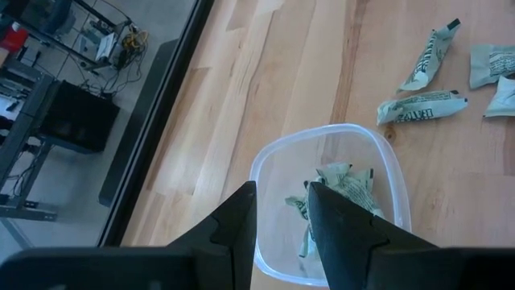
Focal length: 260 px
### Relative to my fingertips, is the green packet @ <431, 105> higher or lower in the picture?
higher

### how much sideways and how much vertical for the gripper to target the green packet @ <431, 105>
10.1 centimeters to the right, 2.4 centimeters up

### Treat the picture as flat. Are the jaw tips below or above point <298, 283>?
above

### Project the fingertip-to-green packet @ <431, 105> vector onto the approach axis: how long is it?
7.0 centimeters

